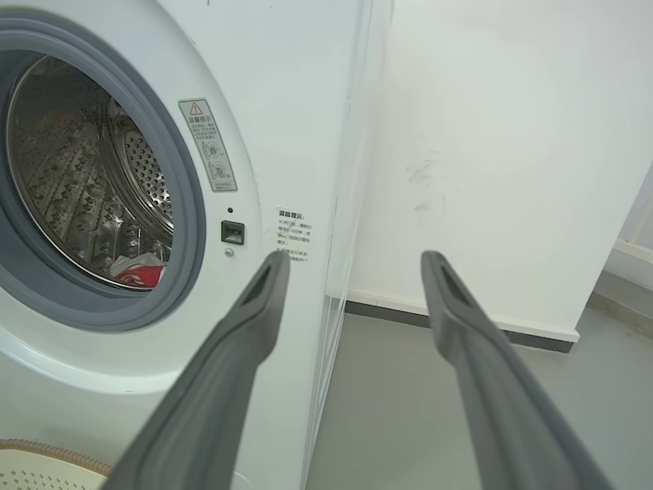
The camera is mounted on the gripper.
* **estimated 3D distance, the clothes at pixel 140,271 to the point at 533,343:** 1036 millimetres.
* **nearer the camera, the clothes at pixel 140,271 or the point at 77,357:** The point at 77,357.
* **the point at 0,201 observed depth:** 458 millimetres.
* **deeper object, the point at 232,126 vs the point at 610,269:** The point at 610,269.
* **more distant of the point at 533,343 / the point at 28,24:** The point at 533,343.
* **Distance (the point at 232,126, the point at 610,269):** 1680 millimetres.
